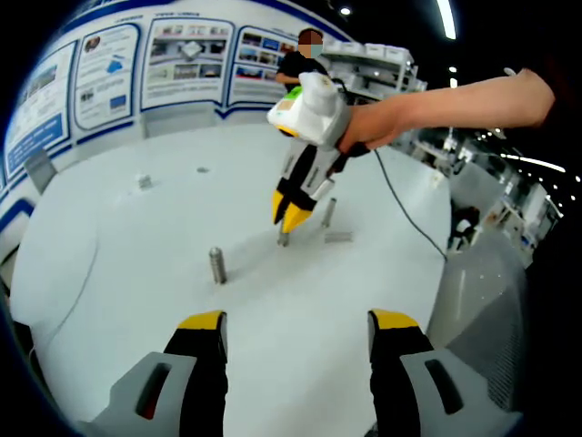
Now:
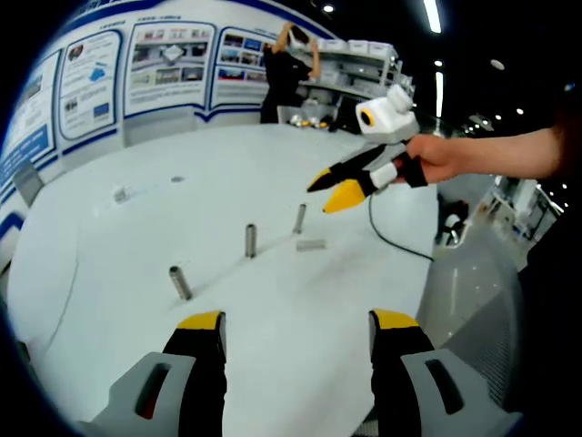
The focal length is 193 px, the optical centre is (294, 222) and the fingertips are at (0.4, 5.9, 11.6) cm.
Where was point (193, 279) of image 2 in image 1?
[229, 262]
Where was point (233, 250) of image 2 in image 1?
[263, 239]
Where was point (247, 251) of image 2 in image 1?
[280, 240]
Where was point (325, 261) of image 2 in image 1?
[350, 253]
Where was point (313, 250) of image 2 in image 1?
[340, 243]
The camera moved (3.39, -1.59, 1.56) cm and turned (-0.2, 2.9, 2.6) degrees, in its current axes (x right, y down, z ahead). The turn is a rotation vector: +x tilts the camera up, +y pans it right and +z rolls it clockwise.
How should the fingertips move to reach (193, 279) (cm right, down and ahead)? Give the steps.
Match in image 1: (229, 262)
Lens distortion: too large to triangulate
Estimated depth: about 23.5 cm
Right of the camera: about -14.1 cm
Down from the camera: about 7.8 cm
Offset = (right, down, depth) - fingertips = (-14.1, 7.8, 23.5) - (0.4, 5.9, 11.6) = (-14.5, 1.9, 11.9) cm
Would the fingertips close on that exact spot? no
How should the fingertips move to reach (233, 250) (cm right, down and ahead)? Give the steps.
Match in image 1: (263, 239)
Lens distortion: too large to triangulate
Estimated depth: about 29.3 cm
Right of the camera: about -9.7 cm
Down from the camera: about 4.4 cm
Offset = (right, down, depth) - fingertips = (-9.7, 4.4, 29.3) - (0.4, 5.9, 11.6) = (-10.1, -1.5, 17.7) cm
Would the fingertips close on that exact spot? no
